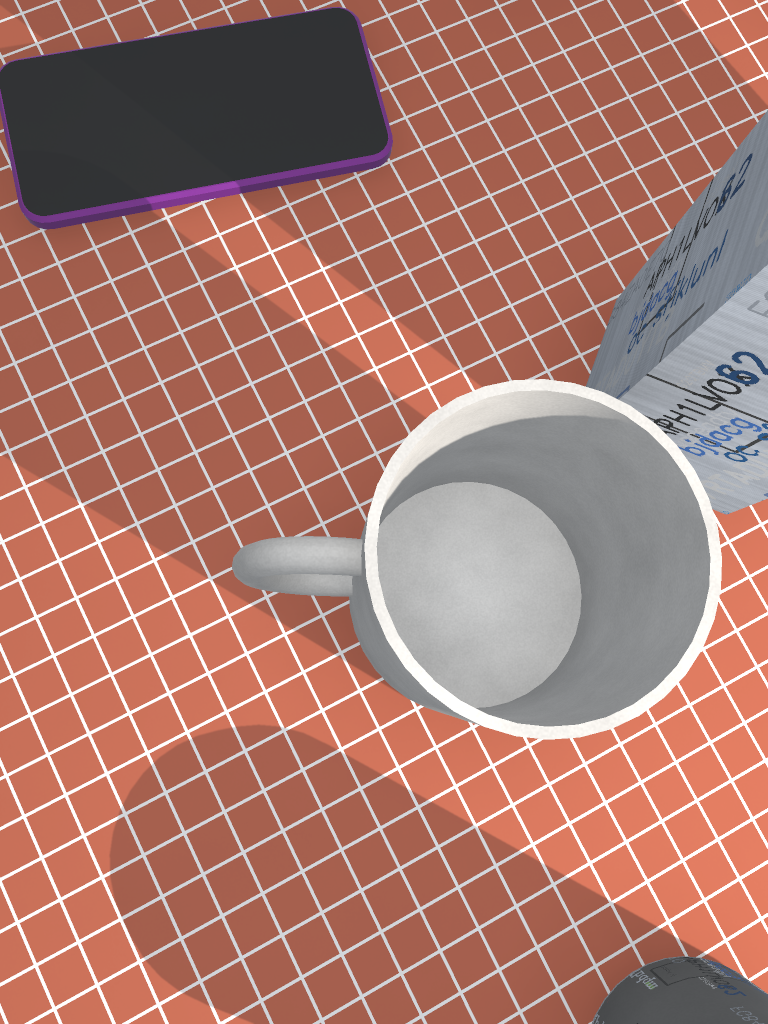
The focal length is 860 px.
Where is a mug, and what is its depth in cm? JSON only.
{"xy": [523, 562], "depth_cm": 32.3}
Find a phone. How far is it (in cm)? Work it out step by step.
Location: (191, 116)
Edge pixels: (8, 149), (376, 79)
Size in the image = √((376 − 8)² + (149 − 79)²) = 375 px
Actual size ≈ 14.7 cm
Distance = focal length × actual size ÷ size in the image = 860 × 14.7 ÷ 375 = 33.7 cm
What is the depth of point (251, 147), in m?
0.341
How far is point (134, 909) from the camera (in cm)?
29.5
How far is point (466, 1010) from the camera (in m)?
0.297
